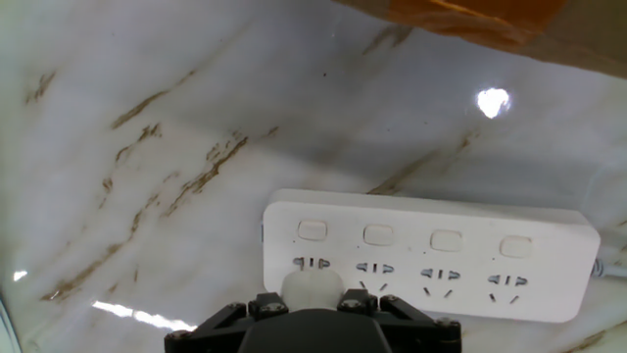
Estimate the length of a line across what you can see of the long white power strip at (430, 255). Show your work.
True span ≈ 20.8 cm
Opposite edges: (263, 243), (590, 268)
Apparent span = √((590 - 263)² + (268 - 243)²) = 328 px
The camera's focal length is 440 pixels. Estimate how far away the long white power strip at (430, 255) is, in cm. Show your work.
Depth = focal length × true span / apparent span = 440 × 20.8 / 328 = 27.9 cm
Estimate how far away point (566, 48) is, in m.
0.14
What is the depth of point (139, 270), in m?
0.35
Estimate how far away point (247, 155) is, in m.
0.30
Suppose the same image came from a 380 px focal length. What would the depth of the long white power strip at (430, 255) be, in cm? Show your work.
Depth = focal length × true span / apparent span = 380 × 20.8 / 328 = 24.1 cm
